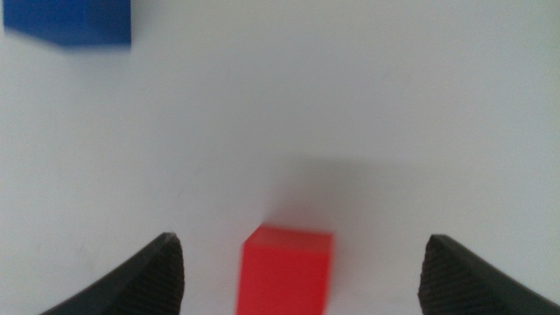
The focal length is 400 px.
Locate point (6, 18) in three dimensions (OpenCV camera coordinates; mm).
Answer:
(-153, -78, 221)

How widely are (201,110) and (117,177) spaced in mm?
75

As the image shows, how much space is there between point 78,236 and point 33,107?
0.314 ft

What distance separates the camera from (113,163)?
273 mm

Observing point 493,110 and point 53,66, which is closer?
point 493,110

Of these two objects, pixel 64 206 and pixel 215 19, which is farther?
pixel 64 206

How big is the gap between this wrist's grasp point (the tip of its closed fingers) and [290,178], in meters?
0.141

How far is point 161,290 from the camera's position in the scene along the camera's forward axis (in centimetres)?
10.2

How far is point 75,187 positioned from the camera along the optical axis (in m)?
0.278

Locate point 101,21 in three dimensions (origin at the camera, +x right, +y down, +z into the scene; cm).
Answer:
(-10.5, -7.9, 23.2)

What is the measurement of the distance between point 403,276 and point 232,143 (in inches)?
5.50

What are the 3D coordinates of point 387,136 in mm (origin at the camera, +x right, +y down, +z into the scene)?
(67, -14, 250)

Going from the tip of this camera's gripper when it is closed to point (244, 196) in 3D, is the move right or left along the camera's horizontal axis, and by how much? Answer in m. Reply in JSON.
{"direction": "left", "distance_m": 0.030}

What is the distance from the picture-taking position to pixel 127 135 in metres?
0.270

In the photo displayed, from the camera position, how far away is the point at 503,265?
0.803 feet

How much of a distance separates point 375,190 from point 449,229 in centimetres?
5.1

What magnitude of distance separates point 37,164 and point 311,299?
21.4 cm

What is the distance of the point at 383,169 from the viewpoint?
0.251 meters

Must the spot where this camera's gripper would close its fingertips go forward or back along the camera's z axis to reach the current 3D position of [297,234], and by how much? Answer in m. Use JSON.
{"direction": "forward", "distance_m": 0.133}

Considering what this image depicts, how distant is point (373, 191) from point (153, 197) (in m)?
0.147

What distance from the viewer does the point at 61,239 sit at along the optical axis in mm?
282

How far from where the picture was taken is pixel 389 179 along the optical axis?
251mm

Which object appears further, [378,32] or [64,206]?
[64,206]

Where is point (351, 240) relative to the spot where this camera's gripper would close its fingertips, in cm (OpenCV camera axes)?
(3.9, 2.2, 13.7)

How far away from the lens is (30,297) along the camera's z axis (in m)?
0.288
